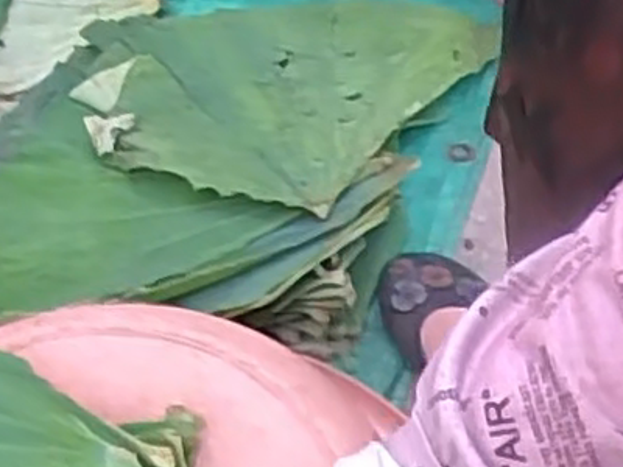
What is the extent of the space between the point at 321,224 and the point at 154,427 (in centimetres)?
27.0

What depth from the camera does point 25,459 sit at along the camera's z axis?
55.8 centimetres

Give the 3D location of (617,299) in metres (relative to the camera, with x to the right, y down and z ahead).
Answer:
(0.095, 0.020, 0.328)

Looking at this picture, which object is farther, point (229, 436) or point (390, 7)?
point (390, 7)

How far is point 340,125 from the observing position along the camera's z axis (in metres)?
0.892

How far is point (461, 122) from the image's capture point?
3.074 ft

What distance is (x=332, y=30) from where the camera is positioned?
103.0cm

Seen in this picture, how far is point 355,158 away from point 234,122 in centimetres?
12.2

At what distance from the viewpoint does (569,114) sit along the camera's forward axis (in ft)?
1.370

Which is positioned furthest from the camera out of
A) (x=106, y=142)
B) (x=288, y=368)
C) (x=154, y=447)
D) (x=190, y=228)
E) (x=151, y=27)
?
(x=151, y=27)

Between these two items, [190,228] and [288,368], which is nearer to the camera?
[288,368]

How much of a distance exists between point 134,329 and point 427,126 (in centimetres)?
39.4

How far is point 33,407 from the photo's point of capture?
0.570 metres

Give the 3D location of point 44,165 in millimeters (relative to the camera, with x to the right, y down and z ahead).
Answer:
(-226, -58, 907)

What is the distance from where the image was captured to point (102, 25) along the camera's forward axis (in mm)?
1021

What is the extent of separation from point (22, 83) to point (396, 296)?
0.445m

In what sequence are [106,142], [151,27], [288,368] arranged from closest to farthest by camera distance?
1. [288,368]
2. [106,142]
3. [151,27]

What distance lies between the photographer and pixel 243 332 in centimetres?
62.9

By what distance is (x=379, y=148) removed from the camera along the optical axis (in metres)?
0.853

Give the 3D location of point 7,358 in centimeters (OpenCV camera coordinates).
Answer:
(-16.9, 7.0, 59.9)

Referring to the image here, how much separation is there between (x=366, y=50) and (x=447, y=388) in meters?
0.689

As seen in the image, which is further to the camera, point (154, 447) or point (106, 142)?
point (106, 142)

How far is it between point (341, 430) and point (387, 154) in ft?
1.028
